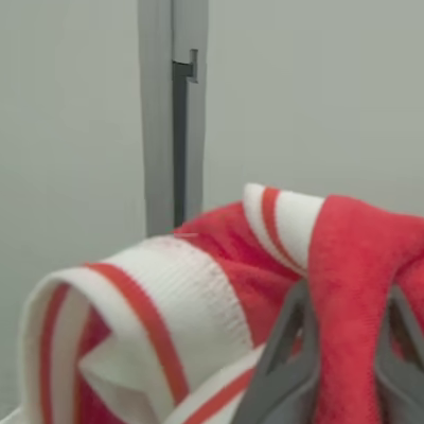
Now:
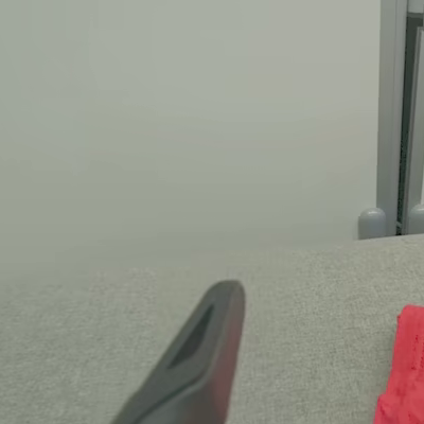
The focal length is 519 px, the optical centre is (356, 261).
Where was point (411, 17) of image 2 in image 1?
[177, 66]
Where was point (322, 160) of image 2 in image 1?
[77, 217]
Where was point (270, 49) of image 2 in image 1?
[0, 89]
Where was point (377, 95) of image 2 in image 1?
[141, 148]
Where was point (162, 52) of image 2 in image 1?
out of view
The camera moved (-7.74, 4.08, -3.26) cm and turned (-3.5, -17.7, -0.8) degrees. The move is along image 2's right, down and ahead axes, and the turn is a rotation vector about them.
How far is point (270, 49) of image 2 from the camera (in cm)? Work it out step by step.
In image 1: (0, 89)
Lens distortion: too large to triangulate
Depth by eye ~ 58.7 cm
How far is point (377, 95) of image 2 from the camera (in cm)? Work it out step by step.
In image 1: (141, 148)
Lens distortion: small
Without the rotation = (141, 148) rotated by (3.5, 17.7, 0.8) degrees = (312, 122)
Parallax in x = 312 - 377 = -65 px
Pixels from centre = 312 - 356 = -44 px
Depth = (focal length * move right - pixels from centre * move ahead) / parallax = (519 * (-7.74) - (-44) * (-3.26)) / (-65) = (-4017.06 - 143.44) / (-65) = -4160.5 / (-65) = 64.0 cm
